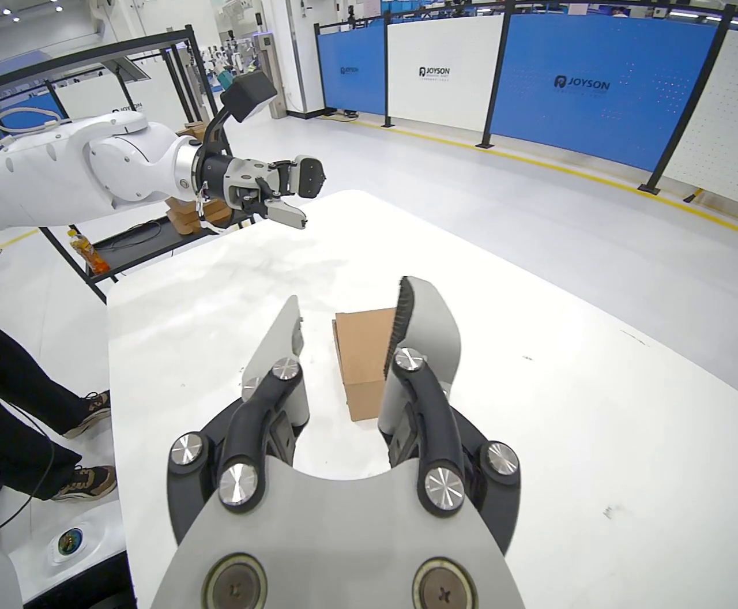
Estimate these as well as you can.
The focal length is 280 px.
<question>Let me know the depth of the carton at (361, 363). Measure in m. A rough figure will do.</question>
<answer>roughly 0.26 m</answer>
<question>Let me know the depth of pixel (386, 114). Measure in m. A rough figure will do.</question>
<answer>roughly 3.41 m</answer>
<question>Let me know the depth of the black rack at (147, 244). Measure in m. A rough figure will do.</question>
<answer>roughly 1.24 m</answer>
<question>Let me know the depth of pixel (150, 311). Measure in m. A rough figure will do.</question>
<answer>roughly 0.46 m</answer>
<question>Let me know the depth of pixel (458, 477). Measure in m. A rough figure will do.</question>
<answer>roughly 0.06 m</answer>
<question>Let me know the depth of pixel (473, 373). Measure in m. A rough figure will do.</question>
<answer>roughly 0.32 m</answer>
